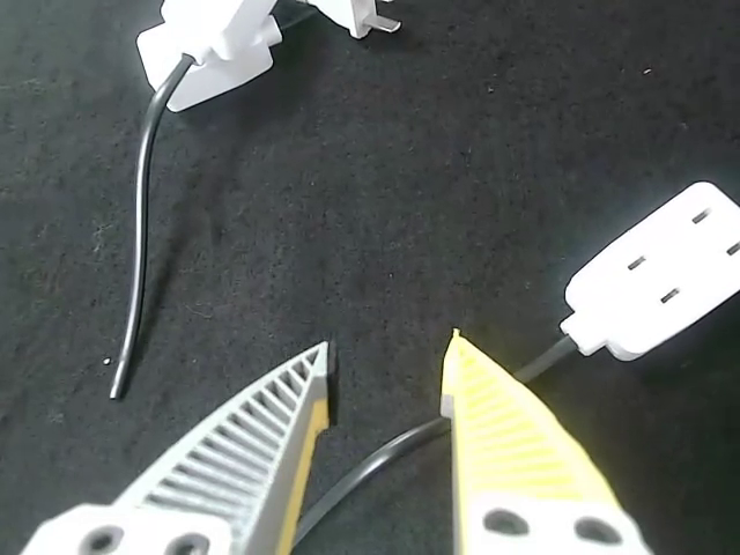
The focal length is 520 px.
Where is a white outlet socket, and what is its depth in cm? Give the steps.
Pixel: (665, 278)
Endpoints: (624, 232), (691, 324)
Span in the image = sqrt((691 - 624)**2 + (324 - 232)**2) = 114 px
Real span ~ 2.7 cm
Distance from the camera = focal length * real span / span in the image = 520 * 2.7 / 114 = 12.3 cm
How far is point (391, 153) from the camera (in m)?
0.174
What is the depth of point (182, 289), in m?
0.176
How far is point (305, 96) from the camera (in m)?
0.188
